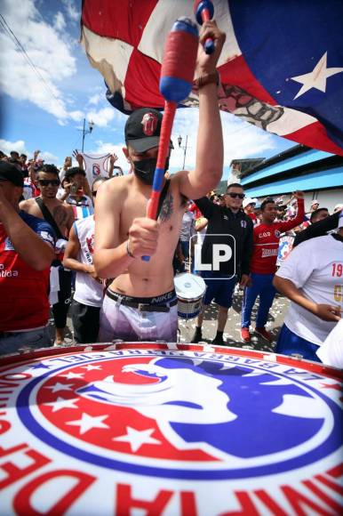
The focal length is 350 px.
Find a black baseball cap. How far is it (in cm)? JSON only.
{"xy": [144, 129], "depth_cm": 128.4}
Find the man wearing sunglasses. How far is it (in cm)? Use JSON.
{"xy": [61, 230], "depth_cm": 295.7}
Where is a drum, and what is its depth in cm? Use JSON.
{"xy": [189, 294], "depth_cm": 253.5}
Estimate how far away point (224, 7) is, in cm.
231.7
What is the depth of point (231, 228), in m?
3.461
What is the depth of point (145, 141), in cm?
127.6
